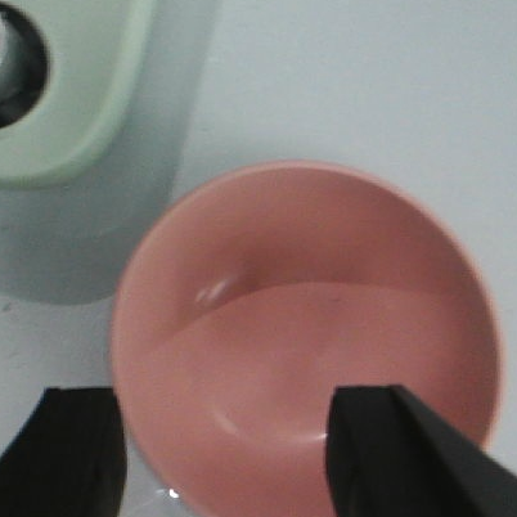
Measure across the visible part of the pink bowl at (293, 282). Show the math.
Physical size ≈ 12.9 cm
Edges: (148, 459), (446, 234)
Size in pixels = √((446 − 148)² + (459 − 234)²) = 373 px
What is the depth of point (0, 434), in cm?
27.5
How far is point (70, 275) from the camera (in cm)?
28.5
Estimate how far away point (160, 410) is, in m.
0.234
